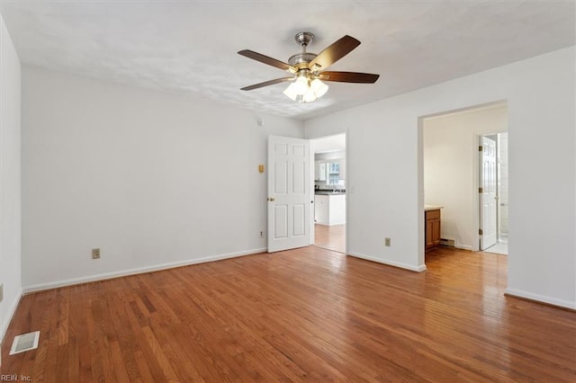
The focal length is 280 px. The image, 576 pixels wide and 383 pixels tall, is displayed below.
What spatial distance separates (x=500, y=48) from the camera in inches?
102

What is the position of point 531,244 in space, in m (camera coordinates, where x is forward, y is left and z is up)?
(2.83, -2.48, -0.55)

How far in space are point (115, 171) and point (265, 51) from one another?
2397 mm

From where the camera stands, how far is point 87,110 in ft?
10.9

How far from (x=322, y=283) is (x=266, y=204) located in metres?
2.01

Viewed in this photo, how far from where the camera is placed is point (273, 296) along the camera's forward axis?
2.97 meters

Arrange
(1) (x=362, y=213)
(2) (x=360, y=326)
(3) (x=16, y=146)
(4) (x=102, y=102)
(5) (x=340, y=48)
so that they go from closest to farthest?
(5) (x=340, y=48) → (2) (x=360, y=326) → (3) (x=16, y=146) → (4) (x=102, y=102) → (1) (x=362, y=213)

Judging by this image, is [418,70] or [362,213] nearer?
[418,70]

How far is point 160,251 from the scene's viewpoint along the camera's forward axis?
152 inches

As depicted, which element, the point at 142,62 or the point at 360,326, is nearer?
the point at 360,326

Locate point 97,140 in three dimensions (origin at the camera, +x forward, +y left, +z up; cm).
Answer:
(339, 232, 62)

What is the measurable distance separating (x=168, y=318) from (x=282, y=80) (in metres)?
2.35

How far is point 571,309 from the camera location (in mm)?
2572

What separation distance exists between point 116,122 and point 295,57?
2.51 meters

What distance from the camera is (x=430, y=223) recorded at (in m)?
4.89

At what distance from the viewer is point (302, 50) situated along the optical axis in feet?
8.38

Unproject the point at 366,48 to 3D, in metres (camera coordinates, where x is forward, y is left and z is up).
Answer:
(2.59, -0.73, 1.33)

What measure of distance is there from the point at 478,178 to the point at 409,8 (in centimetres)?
397

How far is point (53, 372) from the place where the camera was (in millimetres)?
1760

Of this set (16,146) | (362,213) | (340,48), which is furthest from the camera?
(362,213)

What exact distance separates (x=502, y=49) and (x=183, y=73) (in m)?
3.27

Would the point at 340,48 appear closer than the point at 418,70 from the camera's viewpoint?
Yes

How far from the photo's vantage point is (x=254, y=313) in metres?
2.58
